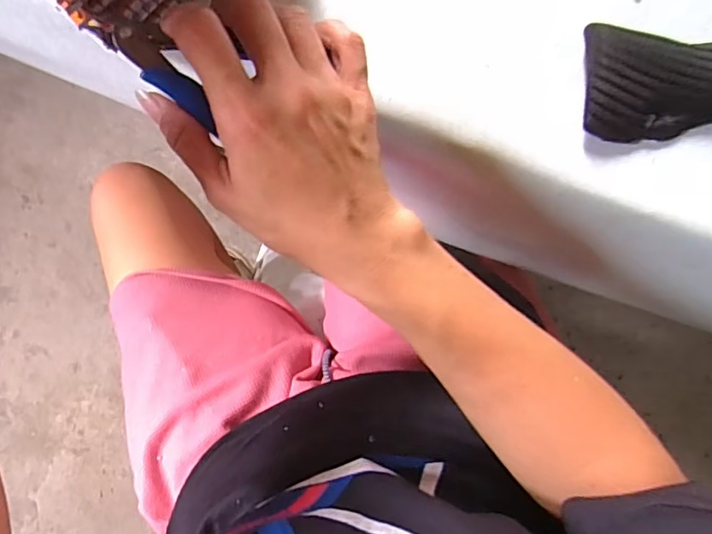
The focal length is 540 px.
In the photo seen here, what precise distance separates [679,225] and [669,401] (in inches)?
42.63

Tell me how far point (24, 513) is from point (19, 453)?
119mm

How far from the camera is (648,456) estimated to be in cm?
27.0

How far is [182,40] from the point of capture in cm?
20.6

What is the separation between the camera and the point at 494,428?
277 mm

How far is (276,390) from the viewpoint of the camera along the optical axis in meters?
0.429

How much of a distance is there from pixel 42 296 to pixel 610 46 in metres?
1.086

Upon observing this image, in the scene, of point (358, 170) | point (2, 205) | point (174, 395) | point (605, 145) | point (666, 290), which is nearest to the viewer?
point (358, 170)

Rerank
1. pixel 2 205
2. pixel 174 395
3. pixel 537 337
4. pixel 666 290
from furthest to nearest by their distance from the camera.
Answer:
1. pixel 2 205
2. pixel 174 395
3. pixel 666 290
4. pixel 537 337

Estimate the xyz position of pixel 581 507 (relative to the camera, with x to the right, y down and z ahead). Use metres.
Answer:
(0.103, 0.111, 0.261)

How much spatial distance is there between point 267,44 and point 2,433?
1.149 metres

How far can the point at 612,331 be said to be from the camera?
1180mm

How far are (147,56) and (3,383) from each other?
1064mm

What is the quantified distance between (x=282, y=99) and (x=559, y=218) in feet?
0.628

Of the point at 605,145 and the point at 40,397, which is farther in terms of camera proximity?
the point at 40,397

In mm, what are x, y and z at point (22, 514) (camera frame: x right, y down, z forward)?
(-667, 495, 1035)

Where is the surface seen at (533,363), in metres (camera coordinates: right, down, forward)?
(0.082, 0.045, 0.259)

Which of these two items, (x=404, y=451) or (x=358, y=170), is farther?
(x=404, y=451)

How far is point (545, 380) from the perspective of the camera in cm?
25.8

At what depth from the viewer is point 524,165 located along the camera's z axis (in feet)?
0.998

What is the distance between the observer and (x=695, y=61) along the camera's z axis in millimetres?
298

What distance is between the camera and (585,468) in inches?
10.33

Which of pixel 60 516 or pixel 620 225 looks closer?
pixel 620 225
